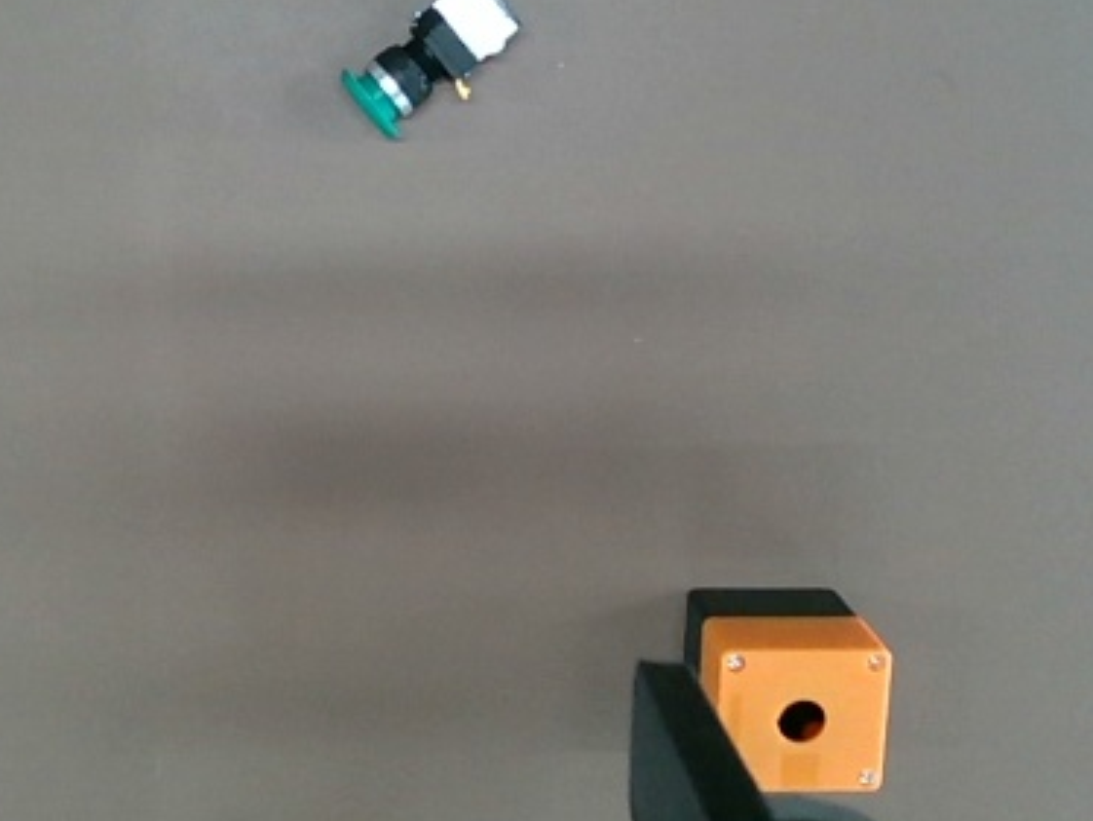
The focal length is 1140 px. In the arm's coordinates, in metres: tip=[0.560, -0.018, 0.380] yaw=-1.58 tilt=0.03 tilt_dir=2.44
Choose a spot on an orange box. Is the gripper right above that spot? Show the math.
Orange box: at (796, 685)
Spot straight below the gripper: (370, 285)
Offset right in the picture: about 0.191 m
Offset up in the picture: about -0.178 m
Picture right, in the arm's axes = (cos(yaw), sin(yaw)) = (cos(-1.58), sin(-1.58)) = (-0.009, -1.000)
Picture up, in the arm's axes = (-sin(yaw), cos(yaw)) = (1.000, -0.009)
Move = offset right * picture right + offset up * picture up = 0.191 * (-0.009, -1.000) + (-0.178) * (1.000, -0.009) = (-0.180, -0.189) m
Target = tip + move = (0.560, -0.018) + (-0.180, -0.189) = (0.380, -0.207) m
Distance to move = sqrt((-0.180)^2 + (-0.189)^2) = 0.261 m
Lined up (within 0.02 m)? 0.261 >= 0.02, so no
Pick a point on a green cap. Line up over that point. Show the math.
Green cap: at (360, 86)
Spot straight below the gripper: (370, 285)
Offset right in the picture: about -0.003 m
Offset up in the picture: about 0.093 m
Picture right, in the arm's axes = (cos(yaw), sin(yaw)) = (cos(-1.58), sin(-1.58)) = (-0.009, -1.000)
Picture up, in the arm's axes = (-sin(yaw), cos(yaw)) = (1.000, -0.009)
Move = offset right * picture right + offset up * picture up = -0.003 * (-0.009, -1.000) + 0.093 * (1.000, -0.009) = (0.093, 0.002) m
Target = tip + move = (0.560, -0.018) + (0.093, 0.002) = (0.653, -0.016) m
Distance to move = sqrt(0.093^2 + 0.002^2) = 0.093 m
Already lined up (within 0.02 m)? 0.093 >= 0.02, so no
